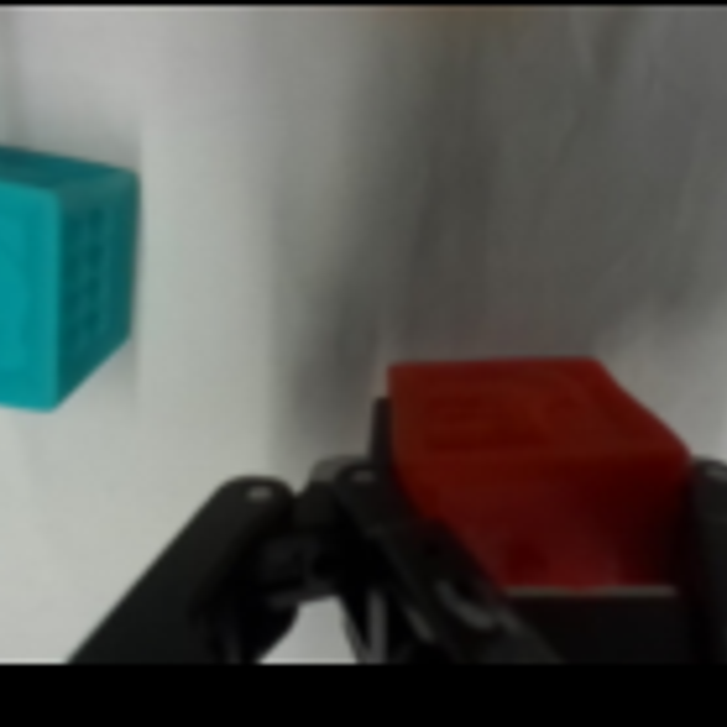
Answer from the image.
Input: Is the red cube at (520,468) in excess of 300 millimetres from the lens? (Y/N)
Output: N
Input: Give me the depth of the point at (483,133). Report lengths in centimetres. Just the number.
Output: 18
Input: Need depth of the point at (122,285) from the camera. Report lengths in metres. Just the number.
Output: 0.19
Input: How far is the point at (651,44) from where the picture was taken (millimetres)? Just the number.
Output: 169
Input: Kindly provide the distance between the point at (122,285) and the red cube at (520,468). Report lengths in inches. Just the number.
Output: 5
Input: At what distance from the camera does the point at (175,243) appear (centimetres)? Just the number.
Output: 19
